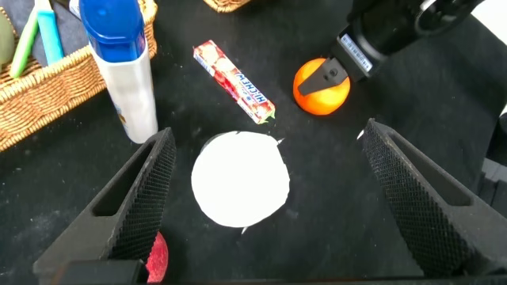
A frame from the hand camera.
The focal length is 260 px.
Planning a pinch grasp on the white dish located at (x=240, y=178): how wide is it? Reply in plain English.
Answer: A grasp on the white dish located at (x=240, y=178) requires a jaw opening of about 10.3 centimetres.
